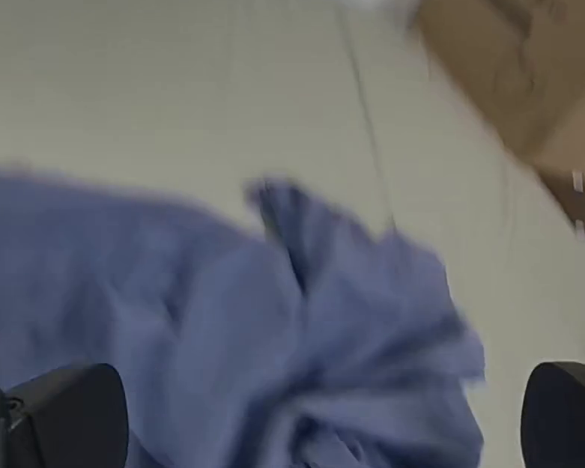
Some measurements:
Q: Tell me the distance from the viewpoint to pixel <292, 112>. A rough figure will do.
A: Approx. 56 cm.
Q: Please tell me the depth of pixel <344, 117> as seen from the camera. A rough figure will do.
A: Approx. 60 cm.
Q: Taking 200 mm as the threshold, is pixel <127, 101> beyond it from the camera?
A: Yes.
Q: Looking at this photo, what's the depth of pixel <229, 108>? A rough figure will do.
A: Approx. 51 cm.
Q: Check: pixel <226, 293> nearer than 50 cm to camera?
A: Yes.
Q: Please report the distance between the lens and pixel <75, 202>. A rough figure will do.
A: Approx. 34 cm.
